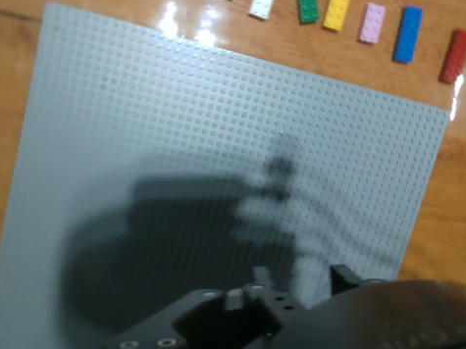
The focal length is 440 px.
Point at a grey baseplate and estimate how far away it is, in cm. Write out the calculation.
Pixel: (214, 163)
Edges: (14, 175), (403, 253)
Size in the image = sqrt((403 - 14)**2 + (253 - 175)**2) = 397 px
Real size ~ 38.0 cm
Depth = focal length * real size / size in the image = 440 * 38.0 / 397 = 42.1 cm
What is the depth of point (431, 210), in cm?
44.9
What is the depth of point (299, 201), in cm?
42.9
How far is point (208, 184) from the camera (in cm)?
41.5
